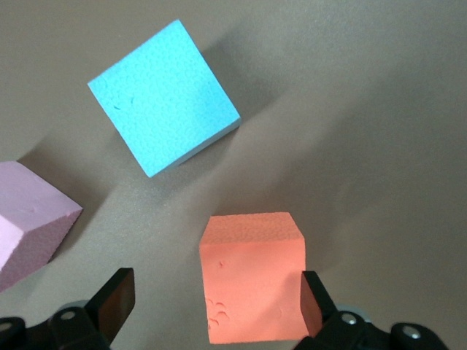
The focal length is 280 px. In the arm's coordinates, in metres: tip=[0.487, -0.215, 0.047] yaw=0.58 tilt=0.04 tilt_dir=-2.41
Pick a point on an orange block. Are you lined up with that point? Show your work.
Orange block: pixel (252, 253)
Spot straight below the gripper: (218, 284)
Offset right in the picture ~ 0.020 m
Offset up in the picture ~ 0.022 m
Picture right, in the arm's axes = (cos(yaw), sin(yaw)) = (cos(0.58), sin(0.58)) = (0.836, 0.548)
Picture up, in the arm's axes = (-sin(yaw), cos(yaw)) = (-0.548, 0.836)
Move = offset right * picture right + offset up * picture up = 0.020 * (0.836, 0.548) + 0.022 * (-0.548, 0.836) = (0.005, 0.029) m
Goal = tip + move = (0.487, -0.215) + (0.005, 0.029) = (0.492, -0.186) m
Distance to move = sqrt(0.005**2 + 0.029**2) = 0.029 m
Lined up (within 0.02 m)? 0.029 >= 0.02, so no
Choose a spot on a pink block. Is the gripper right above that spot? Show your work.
Pink block: pixel (38, 214)
Spot straight below the gripper: (218, 284)
Offset right in the picture ~ -0.117 m
Offset up in the picture ~ 0.039 m
Picture right, in the arm's axes = (cos(yaw), sin(yaw)) = (cos(0.58), sin(0.58)) = (0.836, 0.548)
Picture up, in the arm's axes = (-sin(yaw), cos(yaw)) = (-0.548, 0.836)
Move = offset right * picture right + offset up * picture up = -0.117 * (0.836, 0.548) + 0.039 * (-0.548, 0.836) = (-0.119, -0.032) m
Goal = tip + move = (0.487, -0.215) + (-0.119, -0.032) = (0.368, -0.247) m
Distance to move = sqrt((-0.119)**2 + (-0.032)**2) = 0.123 m
Lined up (within 0.02 m)? 0.123 >= 0.02, so no
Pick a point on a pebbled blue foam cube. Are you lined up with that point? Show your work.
Pebbled blue foam cube: pixel (163, 98)
Spot straight below the gripper: (218, 284)
Offset right in the picture ~ -0.025 m
Offset up in the picture ~ 0.106 m
Picture right, in the arm's axes = (cos(yaw), sin(yaw)) = (cos(0.58), sin(0.58)) = (0.836, 0.548)
Picture up, in the arm's axes = (-sin(yaw), cos(yaw)) = (-0.548, 0.836)
Move = offset right * picture right + offset up * picture up = -0.025 * (0.836, 0.548) + 0.106 * (-0.548, 0.836) = (-0.079, 0.075) m
Goal = tip + move = (0.487, -0.215) + (-0.079, 0.075) = (0.408, -0.140) m
Distance to move = sqrt((-0.079)**2 + 0.075**2) = 0.109 m
Lined up (within 0.02 m)? 0.109 >= 0.02, so no
